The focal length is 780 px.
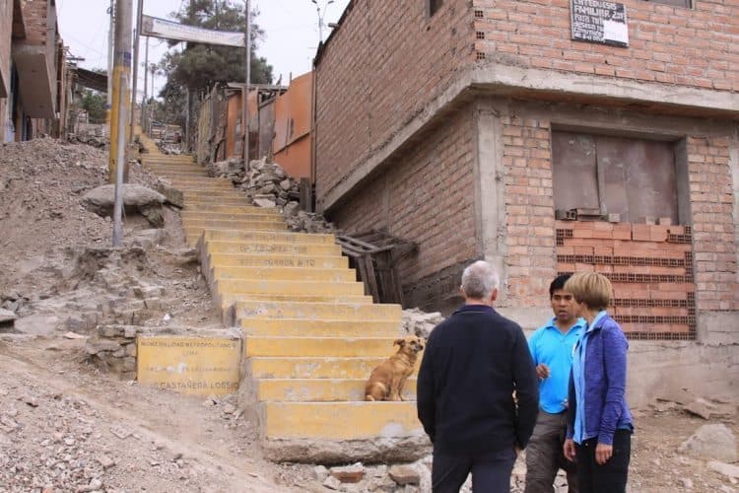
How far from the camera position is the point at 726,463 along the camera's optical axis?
7078 millimetres

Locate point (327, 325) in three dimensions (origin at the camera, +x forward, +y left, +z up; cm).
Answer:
(792, 42, -80)

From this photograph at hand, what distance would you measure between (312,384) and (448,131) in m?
3.95

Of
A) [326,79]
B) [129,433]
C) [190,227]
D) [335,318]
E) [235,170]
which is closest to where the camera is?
[129,433]

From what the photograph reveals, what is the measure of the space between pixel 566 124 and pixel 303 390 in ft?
14.9

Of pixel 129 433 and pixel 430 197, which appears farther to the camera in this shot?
pixel 430 197

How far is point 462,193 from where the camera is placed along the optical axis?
888 cm

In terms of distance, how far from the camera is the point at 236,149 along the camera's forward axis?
20.3m

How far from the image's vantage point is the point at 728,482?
6734 millimetres

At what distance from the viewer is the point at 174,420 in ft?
20.6

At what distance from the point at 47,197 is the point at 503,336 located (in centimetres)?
922

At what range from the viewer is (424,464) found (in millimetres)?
6184

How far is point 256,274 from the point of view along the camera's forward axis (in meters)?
9.38

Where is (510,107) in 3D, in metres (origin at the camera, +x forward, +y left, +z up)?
(8.79, -1.58, 1.55)

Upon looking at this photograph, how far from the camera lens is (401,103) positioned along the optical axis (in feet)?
34.9

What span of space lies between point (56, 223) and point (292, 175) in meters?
6.77

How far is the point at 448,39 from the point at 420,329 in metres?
3.47

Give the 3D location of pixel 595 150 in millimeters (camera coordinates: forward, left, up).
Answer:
(9312, -2685, 1141)

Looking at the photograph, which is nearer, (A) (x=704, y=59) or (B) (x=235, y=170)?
(A) (x=704, y=59)

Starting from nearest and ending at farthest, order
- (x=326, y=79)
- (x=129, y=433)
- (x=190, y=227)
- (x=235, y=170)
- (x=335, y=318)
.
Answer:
(x=129, y=433), (x=335, y=318), (x=190, y=227), (x=326, y=79), (x=235, y=170)

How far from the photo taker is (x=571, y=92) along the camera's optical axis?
8617 millimetres

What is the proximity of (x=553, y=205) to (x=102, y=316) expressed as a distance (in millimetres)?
5058

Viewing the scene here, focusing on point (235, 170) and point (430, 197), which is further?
point (235, 170)
